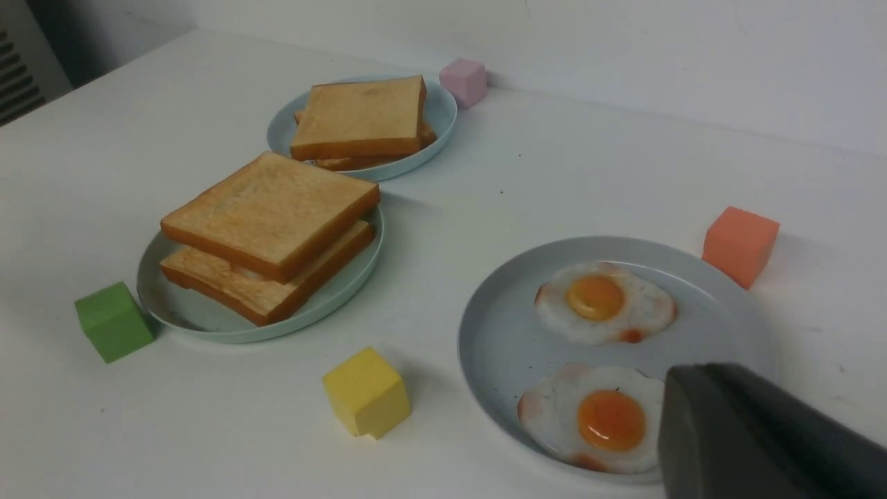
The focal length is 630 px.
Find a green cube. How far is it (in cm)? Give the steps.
Location: (113, 321)
Edges: (97, 292), (128, 353)
Apparent size = sqrt((128 - 97)^2 + (353 - 292)^2) = 68 px
Actual size ≈ 4.7 cm
Distance = focal length * actual size / apparent size = 630 * 4.7 / 68 = 43.5 cm
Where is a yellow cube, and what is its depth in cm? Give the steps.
Location: (366, 393)
Edges: (345, 361), (391, 429)
Apparent size = sqrt((391 - 345)^2 + (429 - 361)^2) = 82 px
Actual size ≈ 4.8 cm
Distance = focal length * actual size / apparent size = 630 * 4.8 / 82 = 36.9 cm
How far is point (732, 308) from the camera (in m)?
0.403
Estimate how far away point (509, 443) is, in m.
0.360
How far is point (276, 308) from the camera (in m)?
0.435
